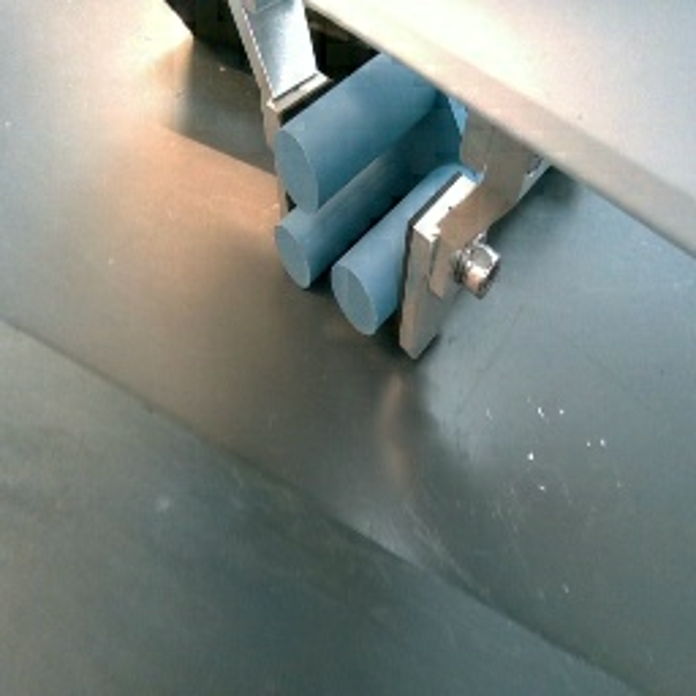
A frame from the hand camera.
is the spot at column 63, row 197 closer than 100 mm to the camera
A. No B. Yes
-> A
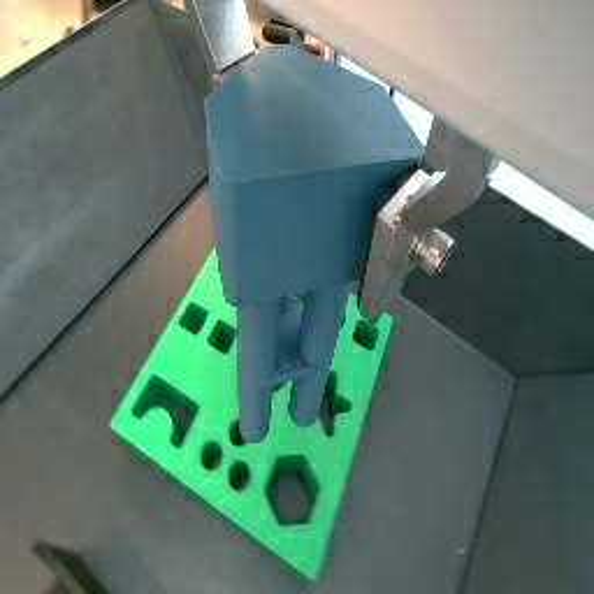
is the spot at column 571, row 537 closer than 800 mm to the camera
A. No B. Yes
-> B
